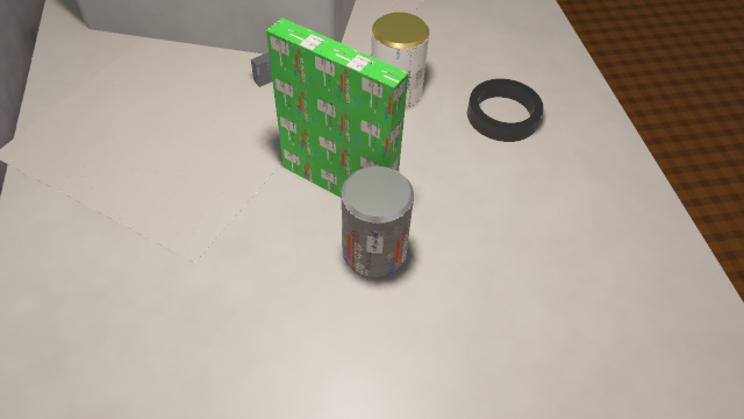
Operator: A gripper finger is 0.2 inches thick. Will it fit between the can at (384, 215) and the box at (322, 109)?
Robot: Yes.
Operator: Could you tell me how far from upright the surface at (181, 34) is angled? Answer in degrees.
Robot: 0
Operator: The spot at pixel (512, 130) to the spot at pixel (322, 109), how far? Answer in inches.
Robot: 11.0
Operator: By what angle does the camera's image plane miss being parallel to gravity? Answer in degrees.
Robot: 52
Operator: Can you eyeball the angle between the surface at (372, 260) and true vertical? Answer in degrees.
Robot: 0
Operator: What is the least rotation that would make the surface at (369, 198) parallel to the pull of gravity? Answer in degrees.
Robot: 90
